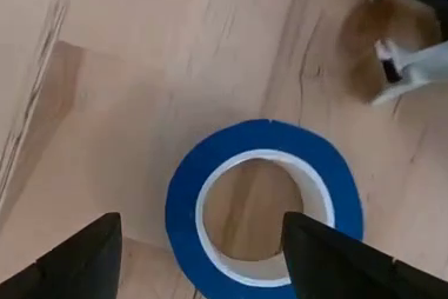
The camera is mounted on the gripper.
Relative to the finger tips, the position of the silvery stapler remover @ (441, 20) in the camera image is higher.
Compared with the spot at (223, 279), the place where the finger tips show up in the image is higher.
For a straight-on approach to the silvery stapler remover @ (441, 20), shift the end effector 0.082 meters to the right and 0.055 meters up.
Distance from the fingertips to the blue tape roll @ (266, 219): 0.035 meters.
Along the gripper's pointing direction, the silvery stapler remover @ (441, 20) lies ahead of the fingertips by 0.043 meters.
